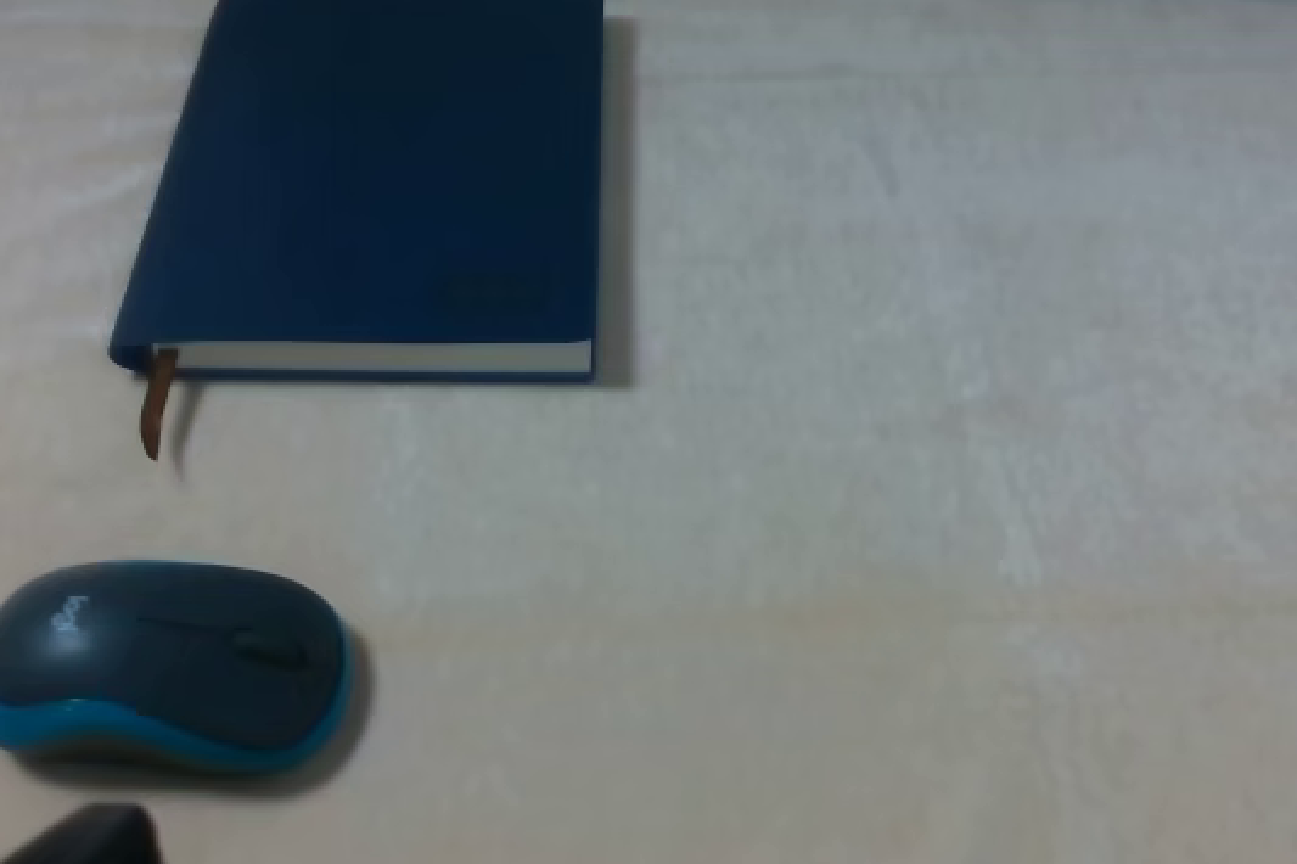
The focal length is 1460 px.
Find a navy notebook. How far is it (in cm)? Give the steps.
Location: (375, 205)
Endpoints: (164, 171), (597, 177)
Apparent size = √((597 - 164)² + (177 - 171)²) = 433 px
True size ≈ 15.4 cm
Distance = focal length × true size / apparent size = 1460 × 15.4 / 433 = 51.9 cm
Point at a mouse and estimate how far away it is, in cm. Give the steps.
Location: (208, 668)
Endpoints: (156, 763), (170, 564)
Apparent size = √((170 - 156)² + (763 - 564)²) = 199 px
True size ≈ 5.3 cm
Distance = focal length × true size / apparent size = 1460 × 5.3 / 199 = 38.9 cm
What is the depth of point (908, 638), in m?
0.434
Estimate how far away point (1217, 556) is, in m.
0.457
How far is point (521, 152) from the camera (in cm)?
53.8
